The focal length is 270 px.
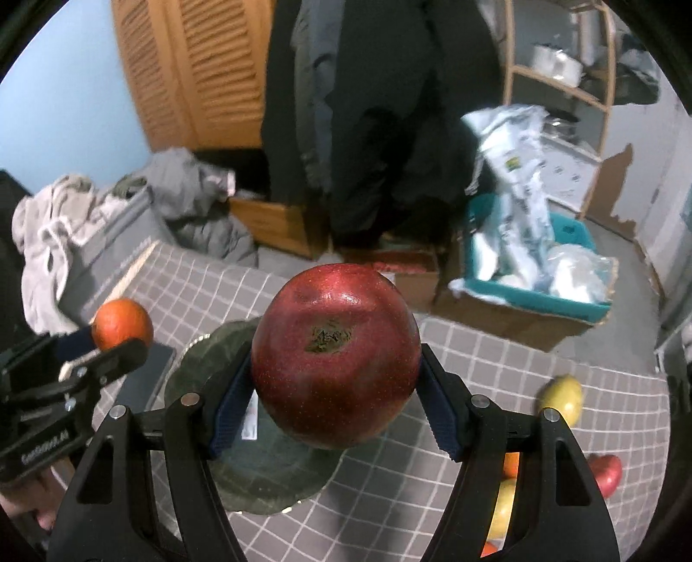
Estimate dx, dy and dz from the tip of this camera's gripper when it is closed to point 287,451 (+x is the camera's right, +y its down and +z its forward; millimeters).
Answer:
(-56, 161, 129)

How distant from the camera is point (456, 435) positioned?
0.060 metres

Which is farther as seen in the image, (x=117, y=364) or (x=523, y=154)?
(x=523, y=154)

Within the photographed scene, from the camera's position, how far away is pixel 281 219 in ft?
2.721

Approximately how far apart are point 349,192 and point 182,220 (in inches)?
22.35

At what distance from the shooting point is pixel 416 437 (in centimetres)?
24.4

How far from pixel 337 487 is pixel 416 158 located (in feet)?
1.890

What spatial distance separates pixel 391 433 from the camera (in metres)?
0.245

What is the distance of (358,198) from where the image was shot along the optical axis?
0.497 m

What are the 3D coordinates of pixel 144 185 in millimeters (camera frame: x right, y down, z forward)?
(-517, -255, 556)

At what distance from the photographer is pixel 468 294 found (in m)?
0.436

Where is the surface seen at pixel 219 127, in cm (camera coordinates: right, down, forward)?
(-34.4, -45.2, 64.7)

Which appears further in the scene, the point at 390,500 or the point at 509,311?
the point at 509,311

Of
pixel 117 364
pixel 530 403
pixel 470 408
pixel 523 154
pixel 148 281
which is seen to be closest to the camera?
pixel 470 408

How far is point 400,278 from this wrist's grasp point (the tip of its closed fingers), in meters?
0.576

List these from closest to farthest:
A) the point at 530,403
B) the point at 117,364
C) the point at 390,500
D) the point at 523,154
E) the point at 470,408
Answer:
the point at 470,408, the point at 117,364, the point at 390,500, the point at 530,403, the point at 523,154

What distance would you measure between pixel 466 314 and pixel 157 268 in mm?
627

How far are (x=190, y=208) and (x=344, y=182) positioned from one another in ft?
1.666

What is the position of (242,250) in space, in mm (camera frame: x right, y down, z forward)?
(-329, -106, 909)

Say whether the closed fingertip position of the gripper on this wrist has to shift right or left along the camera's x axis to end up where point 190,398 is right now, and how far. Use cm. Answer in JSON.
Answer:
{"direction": "left", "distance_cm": 4.7}

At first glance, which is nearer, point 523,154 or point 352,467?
point 352,467

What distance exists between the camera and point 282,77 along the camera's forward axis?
1.375 ft

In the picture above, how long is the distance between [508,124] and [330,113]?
318 mm

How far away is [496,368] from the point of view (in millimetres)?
281

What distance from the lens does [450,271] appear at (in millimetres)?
569

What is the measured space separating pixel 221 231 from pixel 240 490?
79.3cm

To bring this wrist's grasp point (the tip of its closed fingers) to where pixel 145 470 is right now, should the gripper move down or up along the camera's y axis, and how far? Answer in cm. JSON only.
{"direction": "down", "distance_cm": 2.1}
